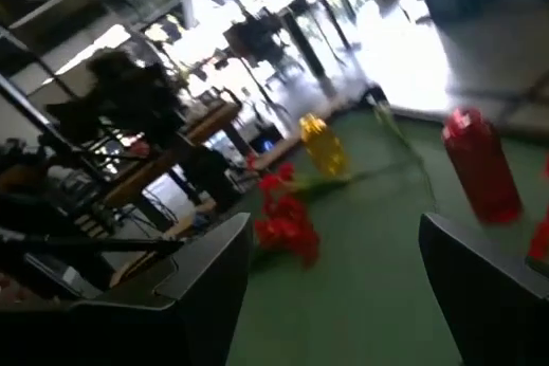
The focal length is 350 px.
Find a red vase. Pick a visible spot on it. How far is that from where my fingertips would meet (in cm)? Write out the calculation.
Where the fingertips would meet: pixel (345, 231), depth ≈ 10.9 cm
Red vase: pixel (473, 144), depth ≈ 32.1 cm
Ahead = object depth − fingertip depth = 32.1 − 10.9 = 21.2 cm
Right of the fingertips ≈ 14.0 cm
Down from the fingertips ≈ -4.5 cm
Total distance = √(ahead² + right² + down²) = √(21.2² + 14.0² + (-4.5)²) = 25.8 cm
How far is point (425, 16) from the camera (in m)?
3.672
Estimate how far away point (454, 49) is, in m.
2.869
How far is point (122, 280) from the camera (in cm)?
71.1
